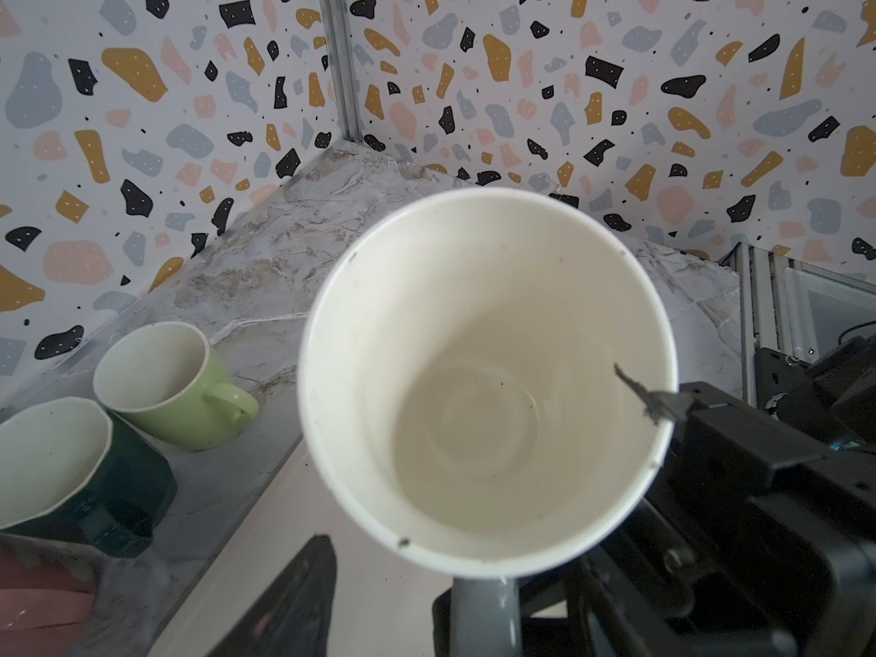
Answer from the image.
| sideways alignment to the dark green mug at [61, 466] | 29 cm left |
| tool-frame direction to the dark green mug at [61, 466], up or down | down |
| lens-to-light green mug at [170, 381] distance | 34 cm |
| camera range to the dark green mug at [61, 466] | 27 cm |
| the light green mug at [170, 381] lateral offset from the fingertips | 26 cm left |
